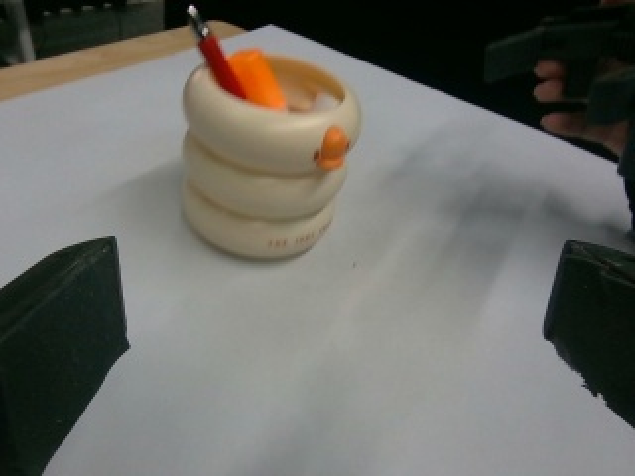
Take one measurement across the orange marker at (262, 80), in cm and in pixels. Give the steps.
True span: about 2.0 cm
Edge pixels: (244, 89), (273, 75)
Span in pixels = sqrt((273 - 244)^2 + (89 - 75)^2) = 32 px
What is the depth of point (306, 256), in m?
0.28
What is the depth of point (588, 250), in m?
0.08
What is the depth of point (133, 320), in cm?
22.6
